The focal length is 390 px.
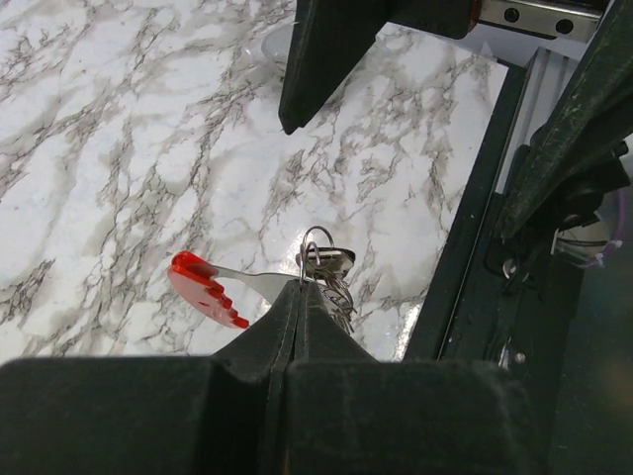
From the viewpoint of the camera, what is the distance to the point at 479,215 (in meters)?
0.483

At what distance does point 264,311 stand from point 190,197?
0.162 metres

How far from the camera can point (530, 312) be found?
430mm

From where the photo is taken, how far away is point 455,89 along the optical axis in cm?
56.2

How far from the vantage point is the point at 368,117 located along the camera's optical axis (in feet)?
1.724

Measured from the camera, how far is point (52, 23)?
545mm

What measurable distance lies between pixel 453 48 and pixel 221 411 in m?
0.678

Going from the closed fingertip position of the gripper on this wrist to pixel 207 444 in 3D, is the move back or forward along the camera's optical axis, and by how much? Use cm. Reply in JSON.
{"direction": "back", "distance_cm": 11.2}

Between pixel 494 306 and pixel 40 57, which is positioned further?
pixel 40 57

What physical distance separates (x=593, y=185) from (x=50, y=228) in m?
0.557

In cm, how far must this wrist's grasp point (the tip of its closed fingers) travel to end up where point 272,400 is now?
9.8

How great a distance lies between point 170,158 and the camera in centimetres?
47.1

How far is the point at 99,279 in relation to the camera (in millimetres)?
404

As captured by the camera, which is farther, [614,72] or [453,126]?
[453,126]

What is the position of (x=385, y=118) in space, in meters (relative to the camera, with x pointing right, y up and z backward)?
(0.090, 0.169, -0.527)

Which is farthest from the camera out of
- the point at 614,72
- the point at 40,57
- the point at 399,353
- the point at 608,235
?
the point at 40,57

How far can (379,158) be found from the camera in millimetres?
499

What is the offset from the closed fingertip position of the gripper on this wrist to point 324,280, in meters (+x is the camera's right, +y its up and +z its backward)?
(0.009, 0.003, -0.009)

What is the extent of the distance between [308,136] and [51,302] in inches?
13.59

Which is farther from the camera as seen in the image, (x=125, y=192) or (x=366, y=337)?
(x=125, y=192)

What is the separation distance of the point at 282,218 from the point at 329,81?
0.978 feet

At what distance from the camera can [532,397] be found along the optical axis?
394 mm

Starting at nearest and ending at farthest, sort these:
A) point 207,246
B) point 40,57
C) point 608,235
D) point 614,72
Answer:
point 614,72 → point 207,246 → point 608,235 → point 40,57

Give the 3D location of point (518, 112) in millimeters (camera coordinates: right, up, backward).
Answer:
(290, 189, -558)

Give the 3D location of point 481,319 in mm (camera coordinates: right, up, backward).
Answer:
(179, -85, -425)

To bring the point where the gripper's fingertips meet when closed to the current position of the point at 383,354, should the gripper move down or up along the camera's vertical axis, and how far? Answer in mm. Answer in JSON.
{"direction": "down", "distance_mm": 98}

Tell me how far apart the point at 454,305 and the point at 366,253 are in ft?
0.372
